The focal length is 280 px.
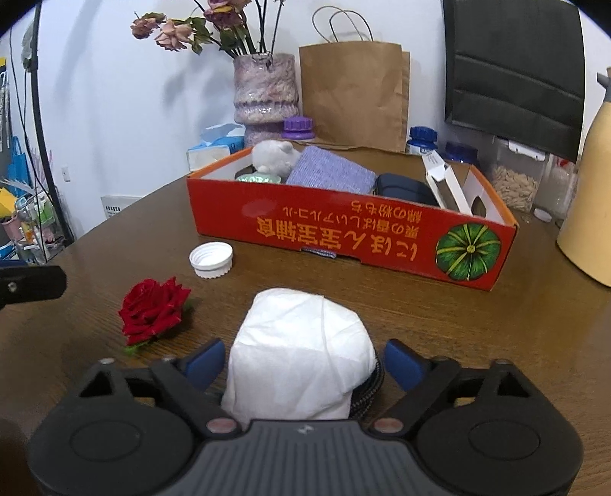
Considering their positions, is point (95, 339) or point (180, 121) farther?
point (180, 121)

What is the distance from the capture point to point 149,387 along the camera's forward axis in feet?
0.247

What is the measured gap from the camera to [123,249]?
0.294m

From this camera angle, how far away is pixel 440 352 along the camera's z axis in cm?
17.6

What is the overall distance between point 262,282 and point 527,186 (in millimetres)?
475

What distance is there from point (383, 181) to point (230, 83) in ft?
1.709

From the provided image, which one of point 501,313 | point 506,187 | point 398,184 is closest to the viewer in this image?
point 501,313

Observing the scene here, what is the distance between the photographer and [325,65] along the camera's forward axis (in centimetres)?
42.2

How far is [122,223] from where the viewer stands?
356 mm

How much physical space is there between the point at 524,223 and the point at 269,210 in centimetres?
40.6

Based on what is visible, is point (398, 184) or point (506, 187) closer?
point (398, 184)

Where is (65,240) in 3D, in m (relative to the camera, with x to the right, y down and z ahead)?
(-0.694, -0.098, 0.594)

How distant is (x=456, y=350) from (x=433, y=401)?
0.447ft

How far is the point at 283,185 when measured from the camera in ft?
0.768

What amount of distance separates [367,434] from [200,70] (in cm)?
80.4

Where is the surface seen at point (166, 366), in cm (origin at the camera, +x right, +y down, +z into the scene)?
(-4.5, 2.9, 7.9)

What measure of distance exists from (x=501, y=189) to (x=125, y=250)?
0.582 metres

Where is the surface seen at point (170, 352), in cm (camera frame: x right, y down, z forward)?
(-9.5, 5.4, 17.7)

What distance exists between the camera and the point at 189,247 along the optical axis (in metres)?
0.289

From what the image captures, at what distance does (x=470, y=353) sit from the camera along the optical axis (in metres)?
0.173

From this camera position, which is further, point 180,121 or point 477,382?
point 180,121

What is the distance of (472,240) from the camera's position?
0.666 feet

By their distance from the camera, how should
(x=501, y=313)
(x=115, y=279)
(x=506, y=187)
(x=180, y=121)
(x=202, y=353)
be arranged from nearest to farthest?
(x=202, y=353)
(x=501, y=313)
(x=115, y=279)
(x=506, y=187)
(x=180, y=121)
